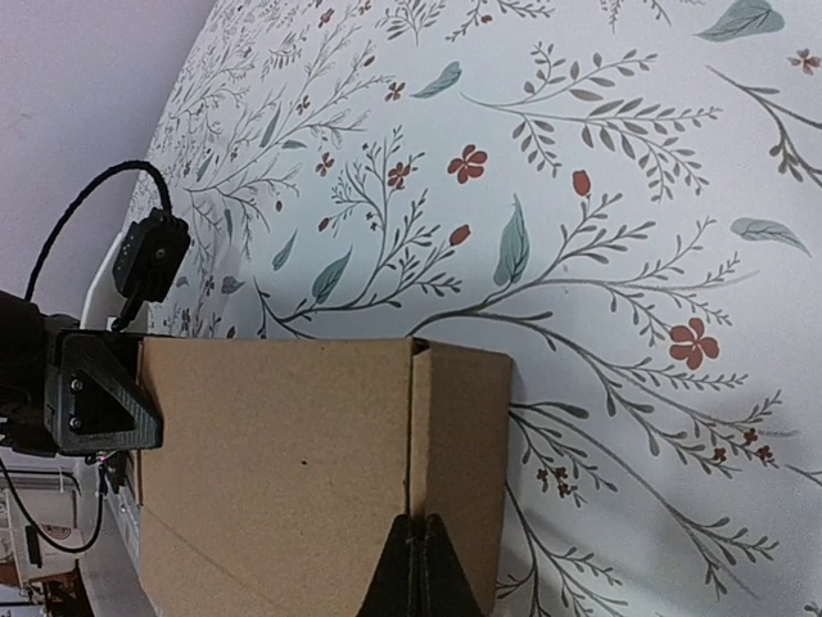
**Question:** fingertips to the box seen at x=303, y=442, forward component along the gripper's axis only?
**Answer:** approximately 2.5 centimeters

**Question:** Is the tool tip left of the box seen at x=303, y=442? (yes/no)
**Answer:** no

